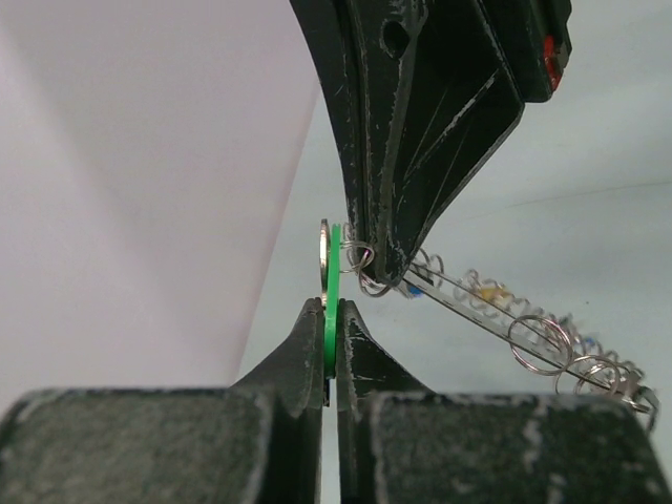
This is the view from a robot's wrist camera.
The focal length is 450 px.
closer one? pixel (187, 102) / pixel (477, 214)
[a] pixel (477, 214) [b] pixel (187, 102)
[a]
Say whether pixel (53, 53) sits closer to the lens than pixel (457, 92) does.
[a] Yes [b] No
[b]
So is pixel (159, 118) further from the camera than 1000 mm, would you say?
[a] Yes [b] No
[b]
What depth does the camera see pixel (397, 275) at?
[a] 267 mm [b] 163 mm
[b]
